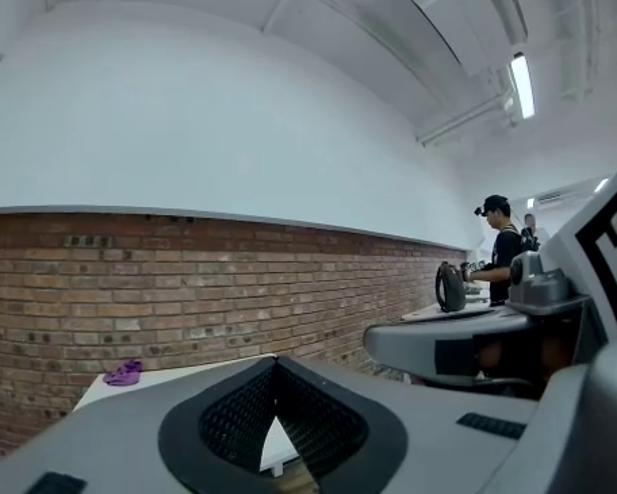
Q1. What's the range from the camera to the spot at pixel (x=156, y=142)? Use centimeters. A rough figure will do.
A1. It's about 66 cm away.

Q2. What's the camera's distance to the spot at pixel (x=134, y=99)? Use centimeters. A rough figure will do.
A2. Approximately 61 cm.

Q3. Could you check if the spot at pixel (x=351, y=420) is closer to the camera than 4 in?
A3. Yep.

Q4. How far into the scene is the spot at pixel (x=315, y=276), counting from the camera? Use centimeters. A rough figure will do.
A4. I'd estimate 122 cm.

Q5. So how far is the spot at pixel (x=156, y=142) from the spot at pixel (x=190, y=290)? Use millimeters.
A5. They're about 661 mm apart.

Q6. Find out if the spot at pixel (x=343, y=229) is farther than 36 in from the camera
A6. Yep.

